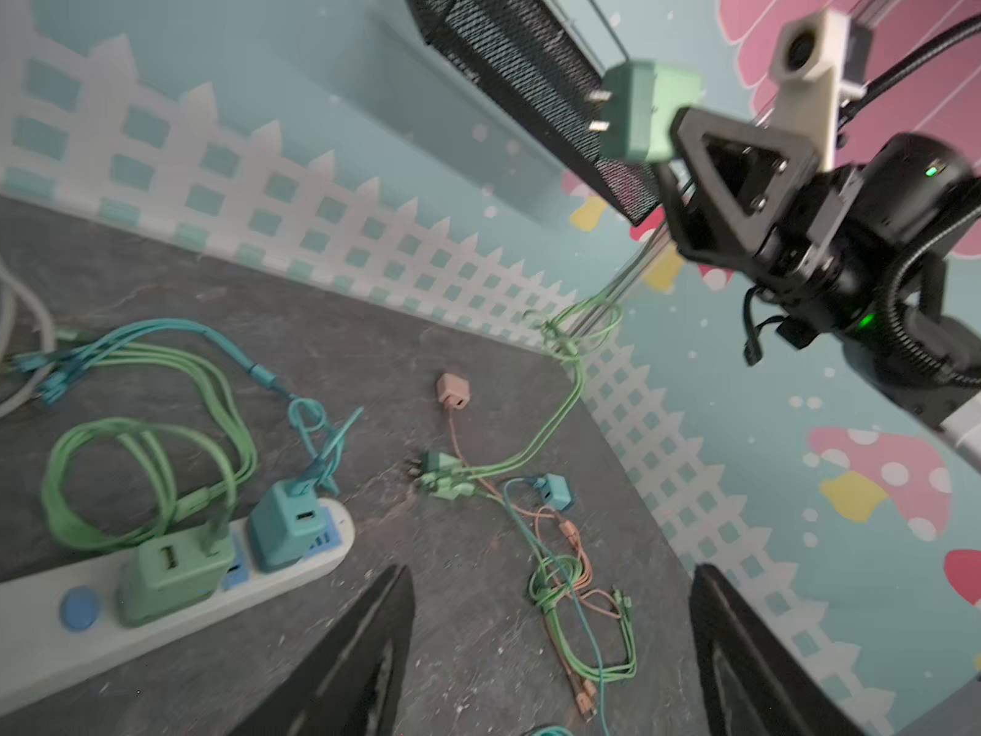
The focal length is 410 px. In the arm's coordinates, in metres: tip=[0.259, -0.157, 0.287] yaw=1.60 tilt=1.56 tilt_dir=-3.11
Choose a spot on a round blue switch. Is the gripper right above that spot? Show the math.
Round blue switch: at (81, 601)
Spot straight below the gripper: below the image
Offset right in the image ≈ -0.114 m
Offset up in the image ≈ 0.080 m
Image right, in the arm's axes = (cos(yaw), sin(yaw)) = (cos(1.60), sin(1.60)) = (-0.029, 1.000)
Image up, in the arm's axes = (-sin(yaw), cos(yaw)) = (-1.000, -0.029)
Move = offset right * image right + offset up * image up = -0.114 * (-0.029, 1.000) + 0.080 * (-1.000, -0.029) = (-0.077, -0.116) m
Target = tip + move = (0.259, -0.157) + (-0.077, -0.116) = (0.182, -0.273) m
Length of the move = sqrt((-0.077)^2 + (-0.116)^2) = 0.139 m
Lined up (within 0.02 m)? 0.139 >= 0.02, so no
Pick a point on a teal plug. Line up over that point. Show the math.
Teal plug: at (285, 522)
Spot straight below the gripper: below the image
Offset right in the image ≈ -0.052 m
Offset up in the image ≈ 0.133 m
Image right, in the arm's axes = (cos(yaw), sin(yaw)) = (cos(1.60), sin(1.60)) = (-0.029, 1.000)
Image up, in the arm's axes = (-sin(yaw), cos(yaw)) = (-1.000, -0.029)
Move = offset right * image right + offset up * image up = -0.052 * (-0.029, 1.000) + 0.133 * (-1.000, -0.029) = (-0.131, -0.056) m
Target = tip + move = (0.259, -0.157) + (-0.131, -0.056) = (0.128, -0.213) m
Length of the move = sqrt((-0.131)^2 + (-0.056)^2) = 0.142 m
Already lined up (within 0.02 m)? 0.142 >= 0.02, so no
